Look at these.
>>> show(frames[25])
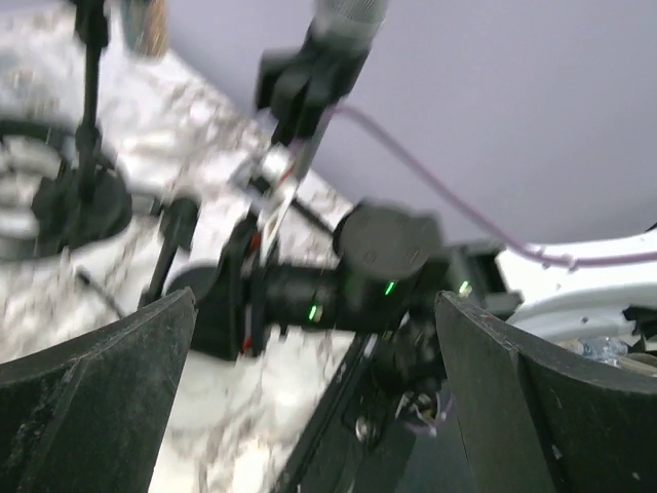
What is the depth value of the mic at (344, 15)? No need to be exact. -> Depth: 257 mm.
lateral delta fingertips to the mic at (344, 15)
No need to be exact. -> Looks like 15 mm right.
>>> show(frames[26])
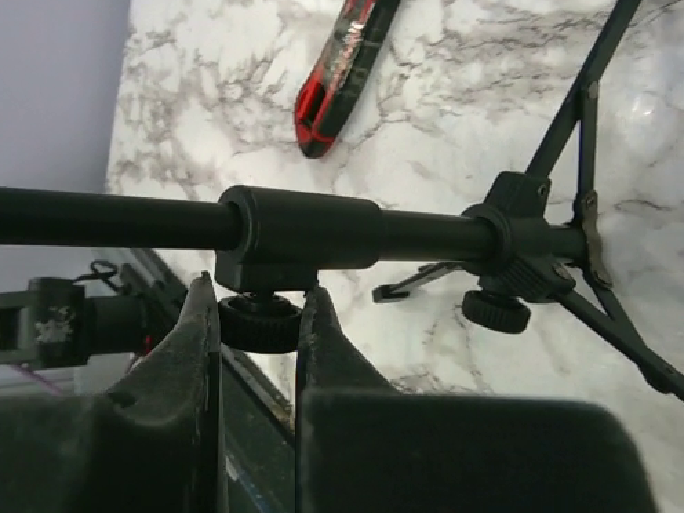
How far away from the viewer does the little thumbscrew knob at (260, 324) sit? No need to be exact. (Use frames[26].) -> Around 113 mm.
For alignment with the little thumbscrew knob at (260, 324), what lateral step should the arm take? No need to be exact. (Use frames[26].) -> For the little thumbscrew knob at (260, 324): 1 mm left.
